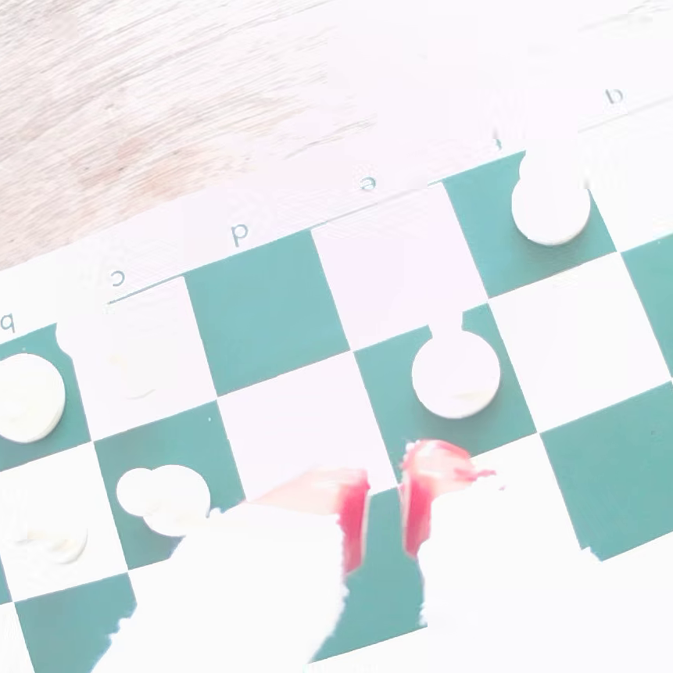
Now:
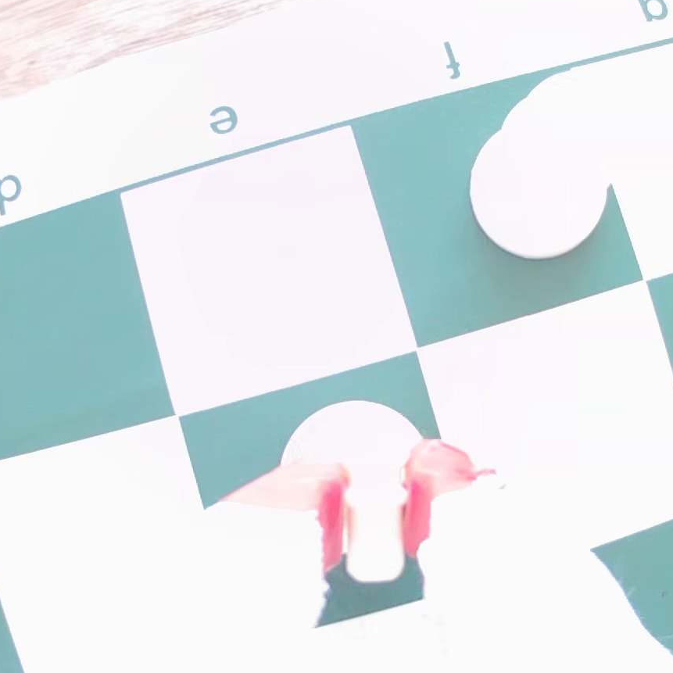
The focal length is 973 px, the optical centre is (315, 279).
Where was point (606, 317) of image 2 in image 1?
[598, 275]
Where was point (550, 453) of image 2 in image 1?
[572, 354]
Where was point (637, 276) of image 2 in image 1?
[613, 249]
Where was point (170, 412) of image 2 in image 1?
[347, 349]
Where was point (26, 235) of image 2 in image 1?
[253, 258]
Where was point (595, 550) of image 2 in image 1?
[606, 410]
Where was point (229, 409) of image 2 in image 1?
[383, 343]
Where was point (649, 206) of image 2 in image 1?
[618, 210]
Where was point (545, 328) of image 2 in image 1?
[562, 283]
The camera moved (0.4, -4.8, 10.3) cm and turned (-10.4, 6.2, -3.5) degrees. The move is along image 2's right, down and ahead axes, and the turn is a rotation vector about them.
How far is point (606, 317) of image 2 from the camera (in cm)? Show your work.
Match in image 1: (598, 275)
Lens distortion: too large to triangulate
Estimated depth ≈ 14.2 cm
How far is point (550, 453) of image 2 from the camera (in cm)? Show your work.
Match in image 1: (572, 354)
Lens distortion: too large to triangulate
Estimated depth ≈ 13.9 cm
